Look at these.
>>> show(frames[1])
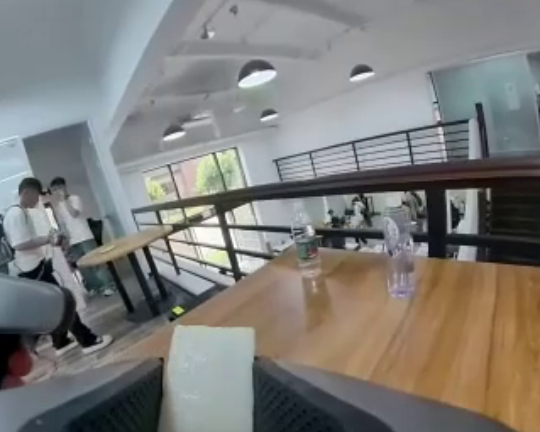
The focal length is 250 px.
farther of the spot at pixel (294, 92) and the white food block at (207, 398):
The spot at pixel (294, 92).
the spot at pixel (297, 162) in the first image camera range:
24.0 ft.
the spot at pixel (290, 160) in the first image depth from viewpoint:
24.3 ft.
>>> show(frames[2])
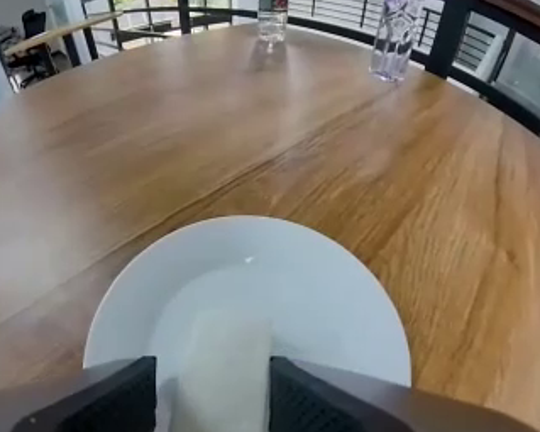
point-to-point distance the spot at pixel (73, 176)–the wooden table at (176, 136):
0.3 ft.
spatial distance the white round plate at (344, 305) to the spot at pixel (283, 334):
0.1 ft.
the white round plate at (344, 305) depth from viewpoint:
0.4 ft.
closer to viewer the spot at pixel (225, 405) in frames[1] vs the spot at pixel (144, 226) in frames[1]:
The spot at pixel (225, 405) in frames[1].
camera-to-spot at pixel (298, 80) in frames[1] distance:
20.6 ft.
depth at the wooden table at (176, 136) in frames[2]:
0.7 ft.
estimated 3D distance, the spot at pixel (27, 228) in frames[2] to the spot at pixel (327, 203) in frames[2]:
0.7 ft.
